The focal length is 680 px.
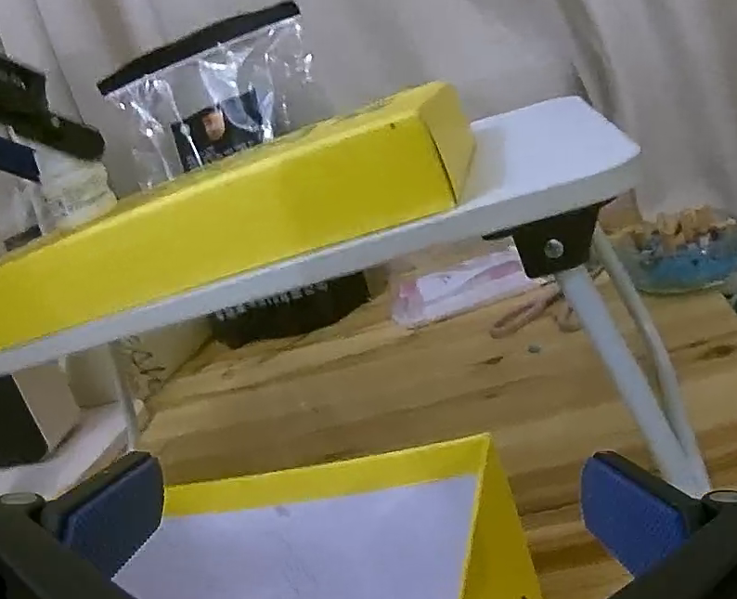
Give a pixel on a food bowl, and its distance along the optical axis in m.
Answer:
(686,244), 0.583 m

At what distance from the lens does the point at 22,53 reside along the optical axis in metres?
0.875

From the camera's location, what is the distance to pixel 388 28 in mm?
815

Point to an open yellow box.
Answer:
(500, 551)

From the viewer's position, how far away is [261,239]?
26.0 cm

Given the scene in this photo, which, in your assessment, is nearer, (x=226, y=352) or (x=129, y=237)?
(x=129, y=237)

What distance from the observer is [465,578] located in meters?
0.197

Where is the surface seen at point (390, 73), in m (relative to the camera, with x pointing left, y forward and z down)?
(-0.027, 0.835, -0.283)

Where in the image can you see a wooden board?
(463, 384)

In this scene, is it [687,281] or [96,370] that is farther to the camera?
[96,370]

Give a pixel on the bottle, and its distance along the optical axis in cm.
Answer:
(78,193), 35.0 cm

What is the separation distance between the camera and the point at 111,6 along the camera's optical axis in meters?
0.881

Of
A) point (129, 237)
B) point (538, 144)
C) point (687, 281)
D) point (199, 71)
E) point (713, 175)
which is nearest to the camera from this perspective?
point (129, 237)

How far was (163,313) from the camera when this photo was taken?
277 millimetres

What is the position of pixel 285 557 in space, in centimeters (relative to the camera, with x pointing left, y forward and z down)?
(4.1, 32.1, 12.7)

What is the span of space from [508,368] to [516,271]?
0.188 meters

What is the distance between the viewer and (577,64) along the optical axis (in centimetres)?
77.7

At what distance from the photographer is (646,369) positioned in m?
0.493

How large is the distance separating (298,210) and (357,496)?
0.130 m

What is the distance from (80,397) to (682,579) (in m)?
0.809

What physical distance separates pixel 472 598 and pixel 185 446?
50.8 cm

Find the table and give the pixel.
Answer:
(547, 151)
